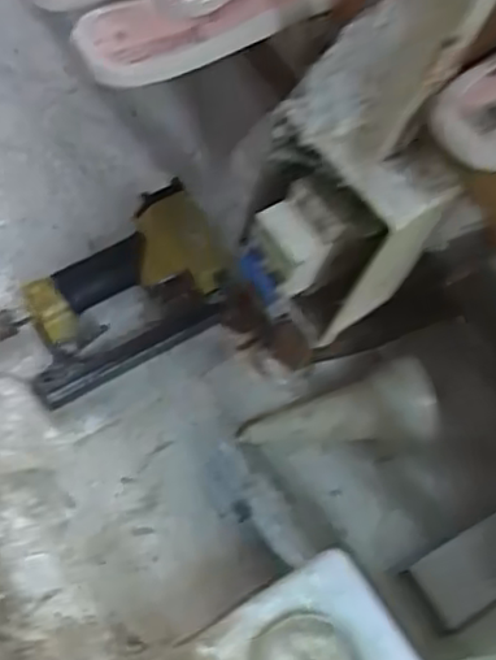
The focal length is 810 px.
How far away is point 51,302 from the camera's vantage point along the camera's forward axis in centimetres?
64.2

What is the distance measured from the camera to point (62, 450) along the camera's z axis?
622mm

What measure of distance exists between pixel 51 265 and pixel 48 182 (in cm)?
9.4

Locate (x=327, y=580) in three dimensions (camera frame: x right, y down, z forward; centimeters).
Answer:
(4.6, 14.9, 50.3)

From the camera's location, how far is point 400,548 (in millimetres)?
632

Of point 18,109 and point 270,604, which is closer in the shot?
point 270,604

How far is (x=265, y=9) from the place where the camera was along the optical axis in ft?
1.417

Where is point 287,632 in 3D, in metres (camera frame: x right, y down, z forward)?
(0.021, 0.176, 0.489)

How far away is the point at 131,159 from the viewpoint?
0.737 metres

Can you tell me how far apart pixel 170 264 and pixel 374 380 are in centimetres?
18.7

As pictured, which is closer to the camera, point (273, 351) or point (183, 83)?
point (273, 351)

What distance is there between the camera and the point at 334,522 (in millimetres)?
638

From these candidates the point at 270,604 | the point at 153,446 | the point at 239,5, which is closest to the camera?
the point at 239,5

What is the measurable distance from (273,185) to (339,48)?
7.5 centimetres

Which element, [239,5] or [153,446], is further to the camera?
[153,446]

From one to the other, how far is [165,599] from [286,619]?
0.422ft

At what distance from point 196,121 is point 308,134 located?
377mm

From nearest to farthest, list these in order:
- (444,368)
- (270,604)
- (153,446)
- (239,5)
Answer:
(239,5)
(270,604)
(153,446)
(444,368)

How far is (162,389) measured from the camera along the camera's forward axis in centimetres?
65.5

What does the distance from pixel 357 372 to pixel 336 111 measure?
1.005 ft

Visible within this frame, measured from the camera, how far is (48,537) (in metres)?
0.587

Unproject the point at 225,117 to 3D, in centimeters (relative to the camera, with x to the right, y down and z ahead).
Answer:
(-2.2, -19.6, 74.4)

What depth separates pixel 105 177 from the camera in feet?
2.397
